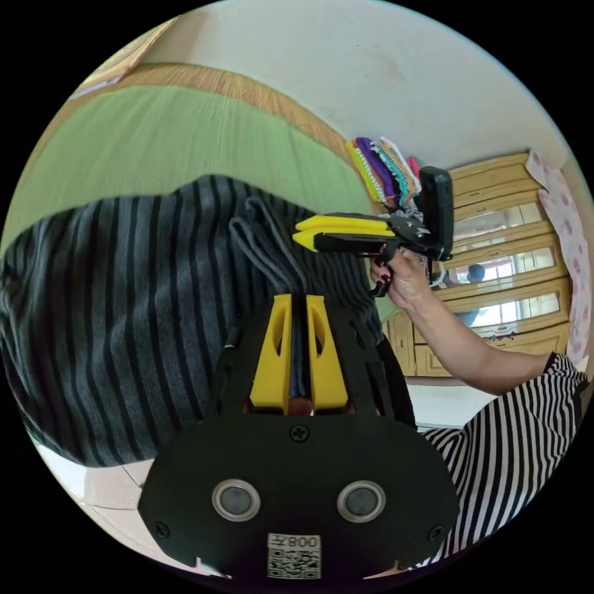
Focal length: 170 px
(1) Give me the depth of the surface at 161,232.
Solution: Roughly 5.6 inches.
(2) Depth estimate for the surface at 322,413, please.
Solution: Roughly 2.4 inches.
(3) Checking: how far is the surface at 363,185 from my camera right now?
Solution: Roughly 27.1 inches.
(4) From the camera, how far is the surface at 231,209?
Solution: Roughly 8.0 inches.
